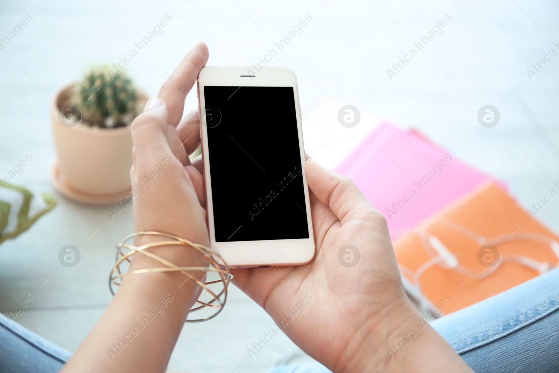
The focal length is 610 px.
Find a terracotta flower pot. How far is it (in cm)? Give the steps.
Location: (89, 155)
Endpoints: (56, 95), (114, 201)
Size in pixels = √((114 - 56)² + (201 - 95)²) = 121 px
Real size ≈ 11.0 cm
Distance = focal length × real size / size in pixels = 610 × 11.0 / 121 = 55.5 cm
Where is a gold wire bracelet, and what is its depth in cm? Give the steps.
Location: (175, 268)
Endpoints: (116, 248), (228, 284)
Size in pixels = √((228 - 116)² + (284 - 248)²) = 118 px
Real size ≈ 7.1 cm
Distance = focal length × real size / size in pixels = 610 × 7.1 / 118 = 36.7 cm
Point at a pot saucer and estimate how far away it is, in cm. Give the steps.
Location: (82, 195)
Endpoints: (50, 179), (117, 201)
Size in pixels = √((117 - 50)² + (201 - 179)²) = 71 px
Real size ≈ 6.9 cm
Distance = focal length × real size / size in pixels = 610 × 6.9 / 71 = 59.3 cm
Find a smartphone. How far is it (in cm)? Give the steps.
Location: (254, 166)
Endpoints: (241, 67), (268, 265)
Size in pixels = √((268 - 241)² + (265 - 67)²) = 200 px
Real size ≈ 13.9 cm
Distance = focal length × real size / size in pixels = 610 × 13.9 / 200 = 42.4 cm
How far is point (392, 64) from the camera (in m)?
0.786
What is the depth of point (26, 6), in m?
0.731
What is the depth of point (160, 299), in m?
0.353
